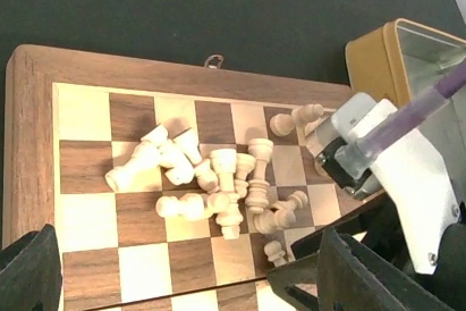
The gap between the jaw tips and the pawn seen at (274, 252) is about 211 mm.
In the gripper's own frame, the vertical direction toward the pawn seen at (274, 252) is down.
